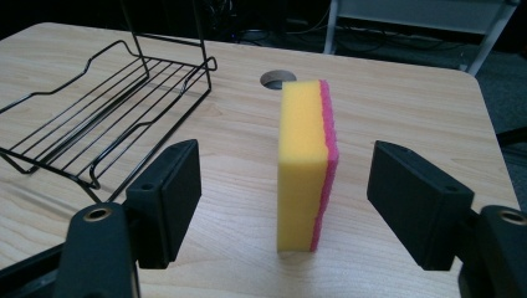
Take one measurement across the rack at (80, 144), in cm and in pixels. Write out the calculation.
Physical size ~ 23.1 cm
Opposite edges: (27, 173), (210, 57)
Apparent size = sqrt((210 - 27)**2 + (173 - 57)**2) = 217 px
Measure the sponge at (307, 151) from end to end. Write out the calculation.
Physical size ~ 12.2 cm
Opposite edges: (305, 250), (310, 81)
Apparent size = sqrt((310 - 305)**2 + (250 - 81)**2) = 169 px
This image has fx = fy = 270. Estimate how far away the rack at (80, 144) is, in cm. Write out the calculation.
Distance = focal length * physical size / apparent size = 270 * 23.1 / 217 = 28.7 cm
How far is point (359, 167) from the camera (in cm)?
26.3
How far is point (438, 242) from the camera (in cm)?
6.8
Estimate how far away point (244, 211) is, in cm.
23.6
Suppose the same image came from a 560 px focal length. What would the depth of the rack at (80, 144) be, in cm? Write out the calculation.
Distance = focal length * physical size / apparent size = 560 * 23.1 / 217 = 59.6 cm
